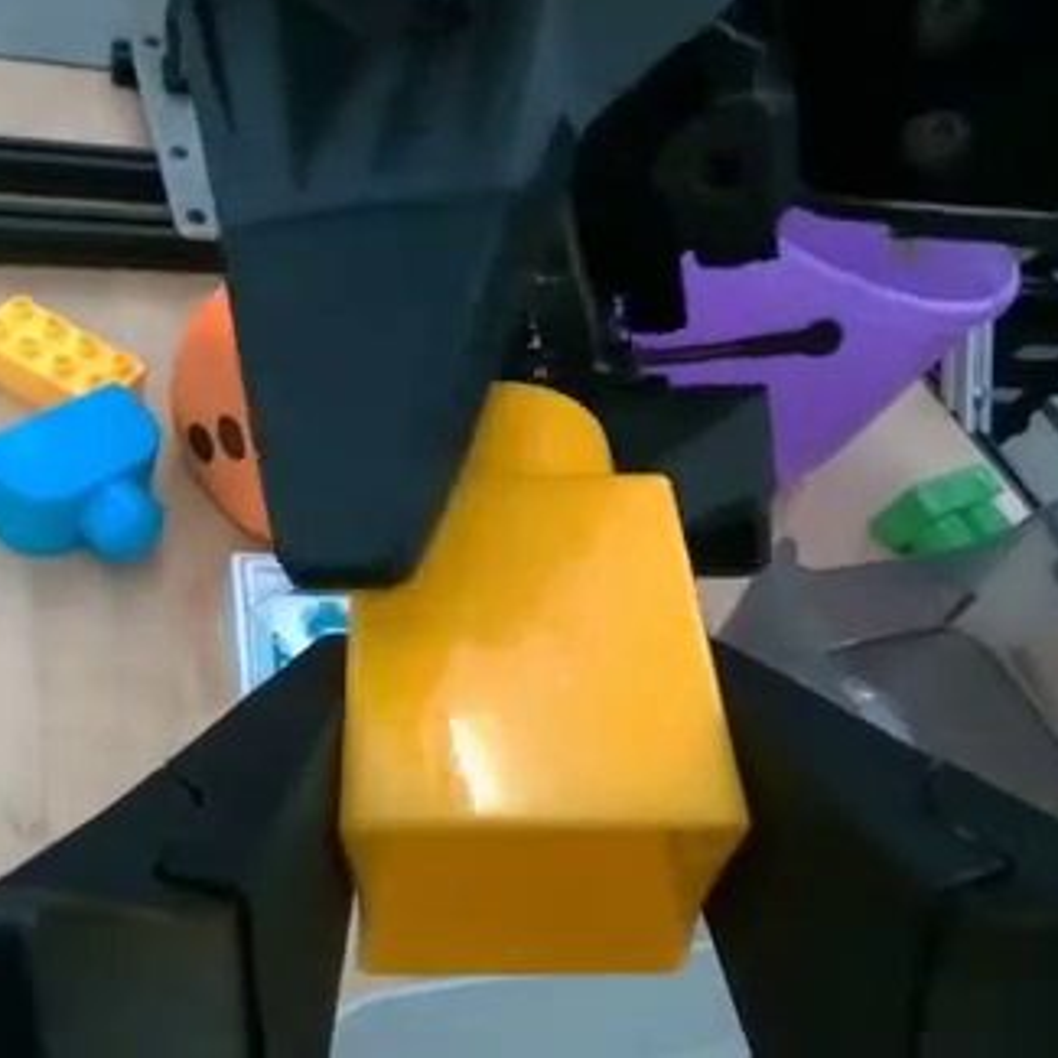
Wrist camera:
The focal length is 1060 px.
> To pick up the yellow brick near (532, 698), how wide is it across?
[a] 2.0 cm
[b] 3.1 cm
b
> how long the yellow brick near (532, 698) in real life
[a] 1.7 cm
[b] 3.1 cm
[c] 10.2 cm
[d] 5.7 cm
d
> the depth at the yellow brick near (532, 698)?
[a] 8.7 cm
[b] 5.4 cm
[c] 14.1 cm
a
